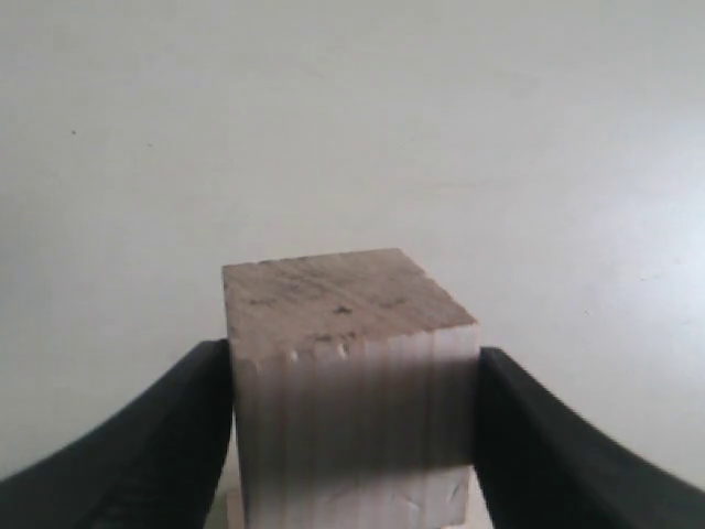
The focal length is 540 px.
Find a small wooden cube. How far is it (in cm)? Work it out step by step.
Location: (356, 352)
Edges: (236, 403), (474, 383)
Span in the image = sqrt((474 - 236)**2 + (403 - 383)**2) = 239 px
Real span ~ 4.9 cm
Distance from the camera = focal length * real span / span in the image = 540 * 4.9 / 239 = 11.1 cm
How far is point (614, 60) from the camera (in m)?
0.268
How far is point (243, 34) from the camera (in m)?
0.215
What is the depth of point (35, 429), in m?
0.216
